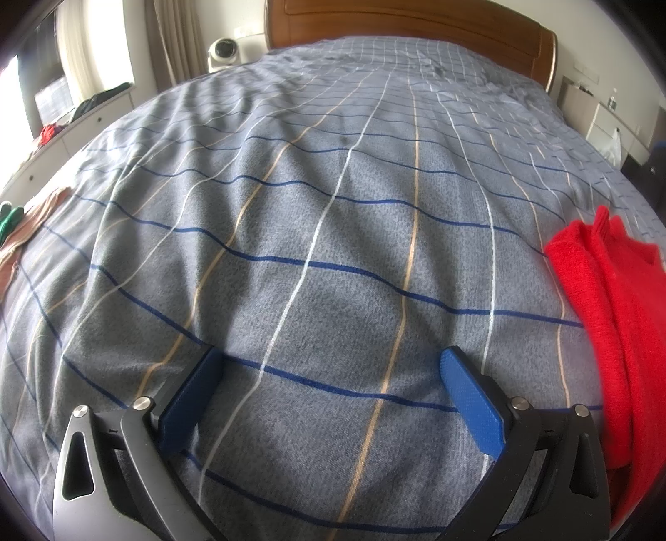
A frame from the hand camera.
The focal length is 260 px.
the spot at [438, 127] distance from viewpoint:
22.7 cm
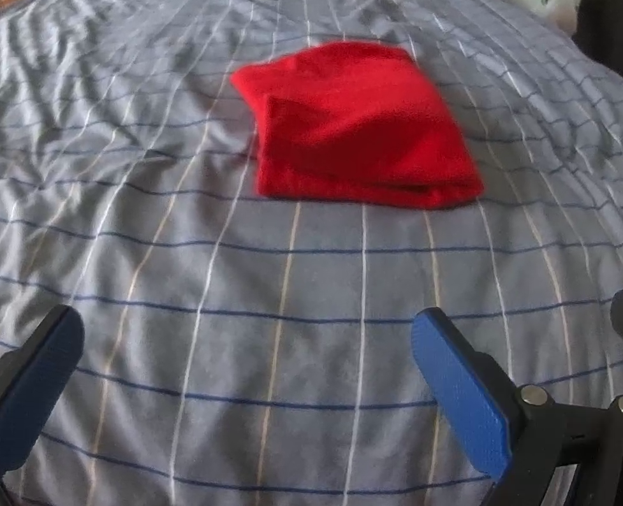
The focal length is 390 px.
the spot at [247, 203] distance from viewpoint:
29.1 cm
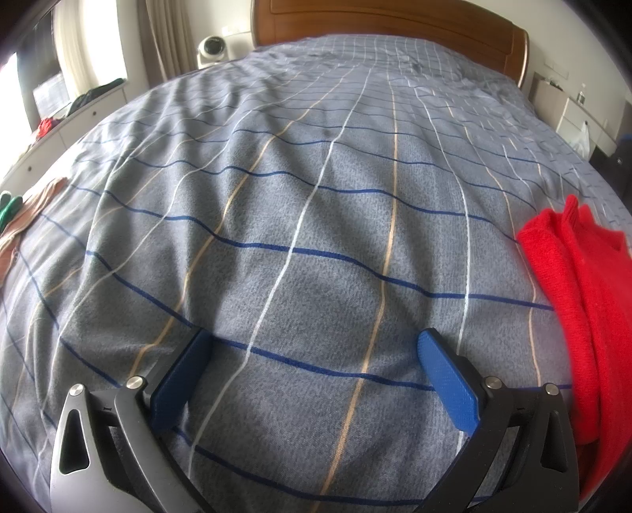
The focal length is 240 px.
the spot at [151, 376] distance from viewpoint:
6.1 cm
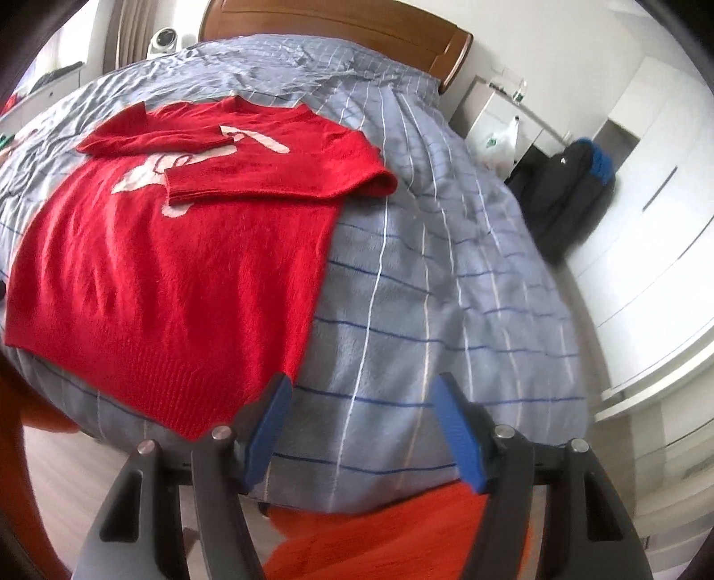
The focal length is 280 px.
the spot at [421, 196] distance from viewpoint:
36.2 cm
